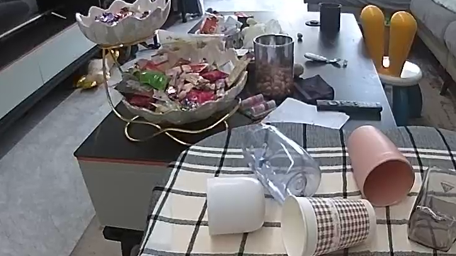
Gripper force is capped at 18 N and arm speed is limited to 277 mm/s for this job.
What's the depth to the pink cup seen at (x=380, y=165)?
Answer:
0.466 m
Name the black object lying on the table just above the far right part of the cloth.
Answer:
It is a remote control.
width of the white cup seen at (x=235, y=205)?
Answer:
0.066 m
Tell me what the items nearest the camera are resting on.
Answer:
They are resting on a light cloth with a dark plaid pattern.
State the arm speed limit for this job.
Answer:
277 mm/s
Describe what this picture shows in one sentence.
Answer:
Several cups lie on a checked cloth in front of a long table that holds a tiered stand of wrapped treats, a remote control and other clutter.
